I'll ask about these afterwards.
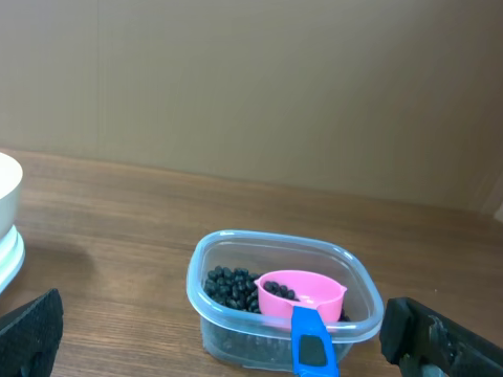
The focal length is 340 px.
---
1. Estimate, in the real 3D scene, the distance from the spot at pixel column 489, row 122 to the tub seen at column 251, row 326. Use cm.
About 60.6cm apart.
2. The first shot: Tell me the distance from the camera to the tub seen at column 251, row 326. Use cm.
24.2cm or so.
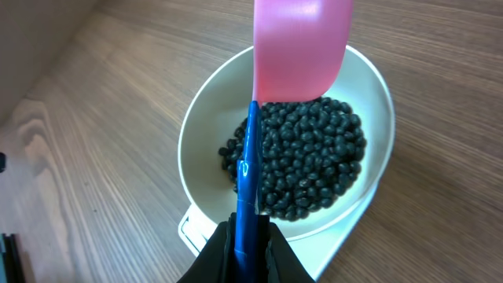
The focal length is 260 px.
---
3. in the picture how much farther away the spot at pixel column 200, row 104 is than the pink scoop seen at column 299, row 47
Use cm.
The gap is 13.9cm.
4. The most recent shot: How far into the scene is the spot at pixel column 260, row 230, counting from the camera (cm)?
Its depth is about 8.3cm.
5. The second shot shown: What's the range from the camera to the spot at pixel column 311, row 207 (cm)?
21.2cm.
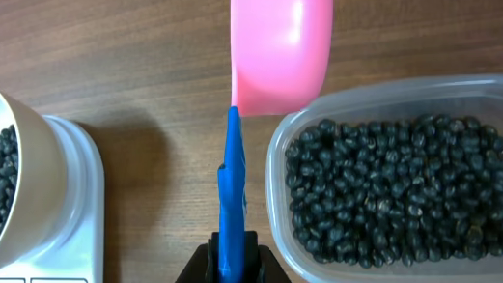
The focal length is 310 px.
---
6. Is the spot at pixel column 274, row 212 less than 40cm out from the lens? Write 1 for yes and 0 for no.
1
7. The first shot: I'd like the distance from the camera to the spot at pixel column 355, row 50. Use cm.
Depth: 55.9cm.
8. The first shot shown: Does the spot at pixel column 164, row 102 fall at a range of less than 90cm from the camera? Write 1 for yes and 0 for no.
1
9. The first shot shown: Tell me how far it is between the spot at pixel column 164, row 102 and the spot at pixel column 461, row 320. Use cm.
approx 52.0cm
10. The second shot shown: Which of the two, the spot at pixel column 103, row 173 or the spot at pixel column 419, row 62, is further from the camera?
The spot at pixel column 103, row 173 sits farther back.
